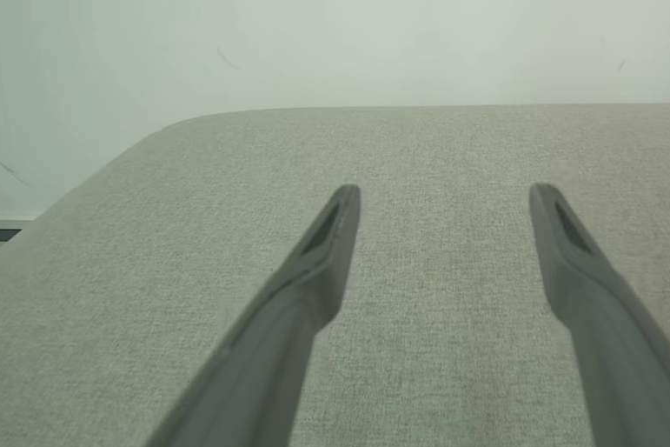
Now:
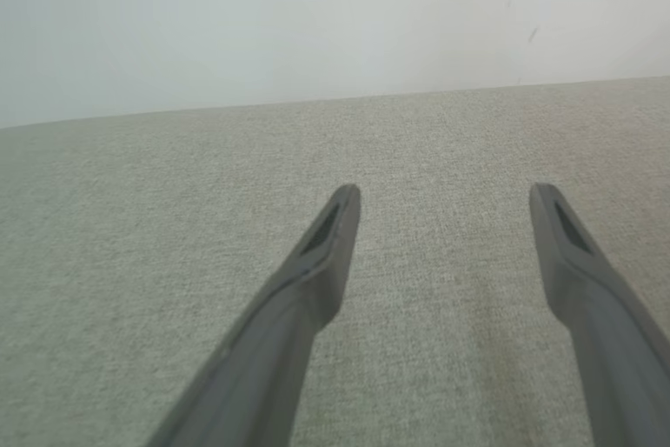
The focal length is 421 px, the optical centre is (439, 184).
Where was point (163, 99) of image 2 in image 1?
[337, 99]
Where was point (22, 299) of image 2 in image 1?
[330, 191]
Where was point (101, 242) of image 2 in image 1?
[361, 170]
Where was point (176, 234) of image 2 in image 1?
[402, 169]
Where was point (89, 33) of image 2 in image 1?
[296, 50]
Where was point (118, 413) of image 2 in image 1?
[399, 236]
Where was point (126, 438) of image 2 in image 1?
[406, 244]
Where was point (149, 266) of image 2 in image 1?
[393, 182]
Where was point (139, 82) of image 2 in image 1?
[323, 86]
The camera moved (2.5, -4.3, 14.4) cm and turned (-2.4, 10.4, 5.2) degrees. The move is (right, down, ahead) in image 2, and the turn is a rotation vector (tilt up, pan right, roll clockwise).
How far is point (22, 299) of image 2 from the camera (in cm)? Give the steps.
Match in image 1: (330, 191)
Lens distortion: too large to triangulate
Depth by eye: about 15.7 cm
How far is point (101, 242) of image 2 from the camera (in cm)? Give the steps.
Match in image 1: (361, 170)
Lens distortion: too large to triangulate
Depth by eye: about 18.4 cm
